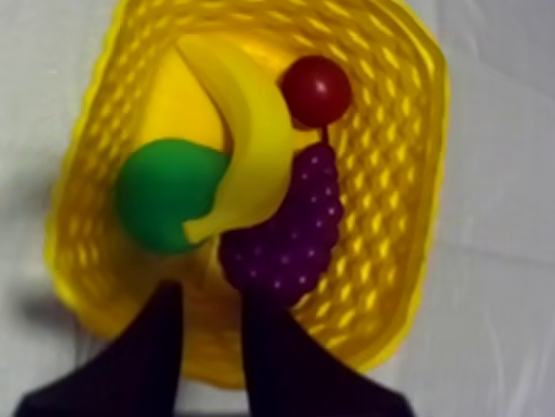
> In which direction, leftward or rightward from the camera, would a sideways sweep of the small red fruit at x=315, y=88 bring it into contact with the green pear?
Leftward.
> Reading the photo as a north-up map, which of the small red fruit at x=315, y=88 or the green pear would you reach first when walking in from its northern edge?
The small red fruit.
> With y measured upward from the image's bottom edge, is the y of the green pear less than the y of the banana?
Yes.
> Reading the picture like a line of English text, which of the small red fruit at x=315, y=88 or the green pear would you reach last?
The small red fruit.
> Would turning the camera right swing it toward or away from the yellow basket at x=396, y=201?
Toward.
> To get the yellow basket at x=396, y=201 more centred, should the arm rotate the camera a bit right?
Yes.
